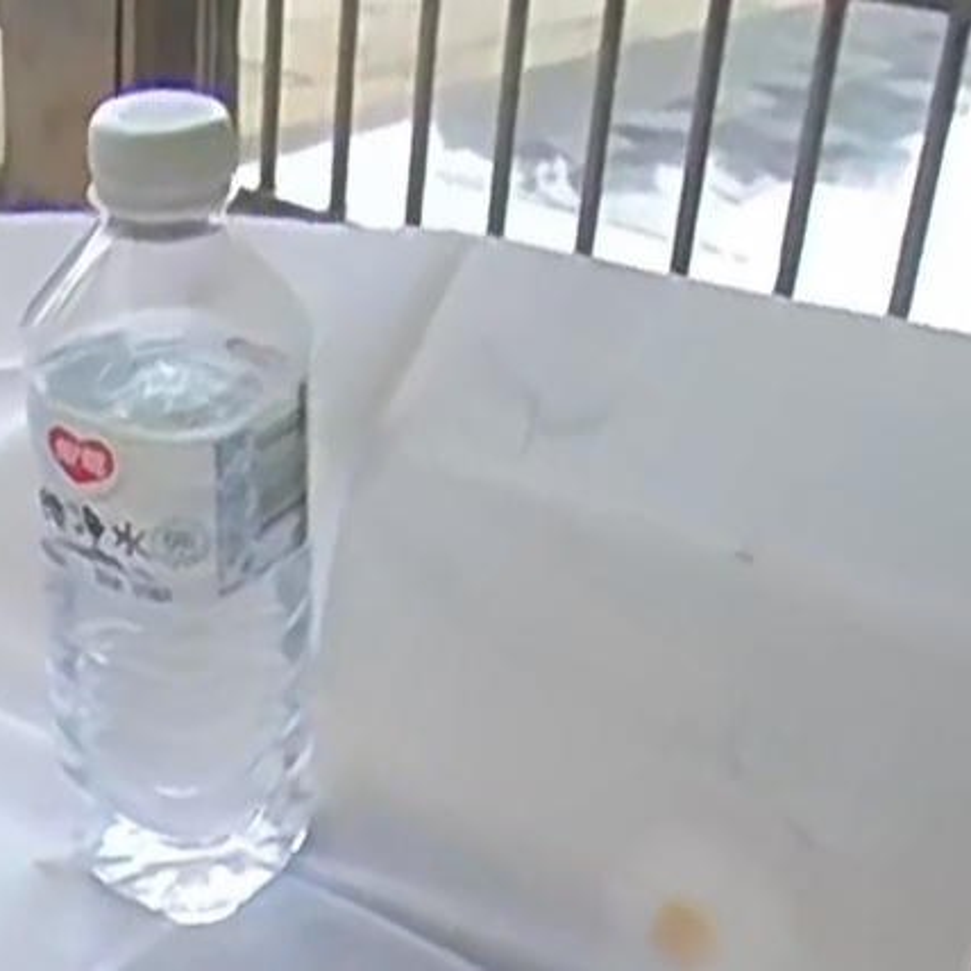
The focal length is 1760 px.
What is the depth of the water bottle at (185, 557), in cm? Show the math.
Endpoints: (179, 88), (174, 923)
Physical size ≈ 21.0 cm
Size in pixels = √((179 - 174)² + (923 - 88)²) = 835 px
Distance from the camera = focal length × physical size / size in pixels = 1760 × 21.0 / 835 = 44.3 cm
